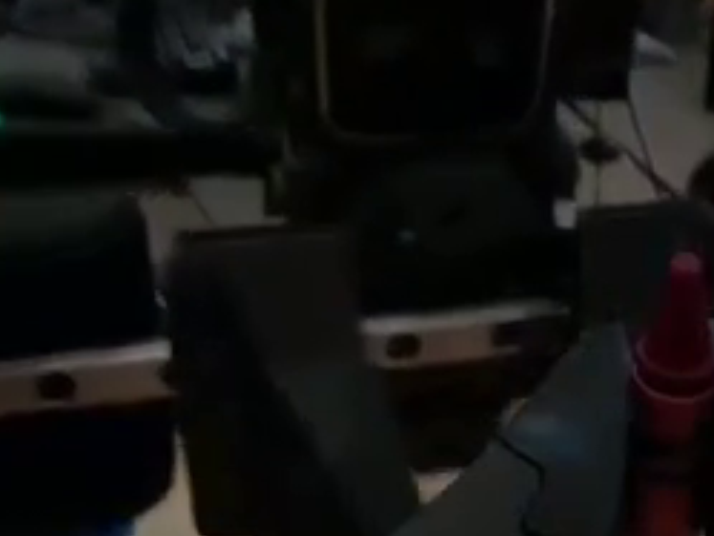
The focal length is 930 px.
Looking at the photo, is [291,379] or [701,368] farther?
[291,379]

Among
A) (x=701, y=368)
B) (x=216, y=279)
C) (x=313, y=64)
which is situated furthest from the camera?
(x=313, y=64)

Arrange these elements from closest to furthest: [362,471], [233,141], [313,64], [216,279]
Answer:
[362,471], [216,279], [313,64], [233,141]

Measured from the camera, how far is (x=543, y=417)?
8.0 cm

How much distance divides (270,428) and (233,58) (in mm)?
932

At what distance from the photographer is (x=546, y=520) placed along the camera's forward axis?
6.3cm

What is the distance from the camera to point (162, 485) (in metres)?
0.190

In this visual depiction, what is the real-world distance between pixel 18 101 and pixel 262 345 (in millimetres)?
867

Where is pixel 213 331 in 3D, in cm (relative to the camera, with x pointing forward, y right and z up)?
(16.0, -2.2, -1.0)

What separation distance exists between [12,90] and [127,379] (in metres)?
0.839

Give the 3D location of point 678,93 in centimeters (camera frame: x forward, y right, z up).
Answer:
(454.5, 163.7, 89.5)

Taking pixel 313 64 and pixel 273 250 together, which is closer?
pixel 273 250

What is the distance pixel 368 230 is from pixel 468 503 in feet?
0.393

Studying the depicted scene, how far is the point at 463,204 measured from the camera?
0.187 m

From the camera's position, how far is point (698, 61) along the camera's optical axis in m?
4.572

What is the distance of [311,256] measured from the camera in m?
0.157

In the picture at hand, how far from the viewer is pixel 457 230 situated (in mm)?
184

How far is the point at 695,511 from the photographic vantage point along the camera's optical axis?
0.092 m

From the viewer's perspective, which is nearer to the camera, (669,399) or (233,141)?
(669,399)

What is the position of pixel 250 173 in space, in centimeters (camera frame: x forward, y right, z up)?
(95.4, -9.8, 9.4)

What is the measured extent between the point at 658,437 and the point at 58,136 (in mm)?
896

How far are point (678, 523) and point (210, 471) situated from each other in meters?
0.097

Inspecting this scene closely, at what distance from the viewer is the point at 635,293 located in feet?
0.519
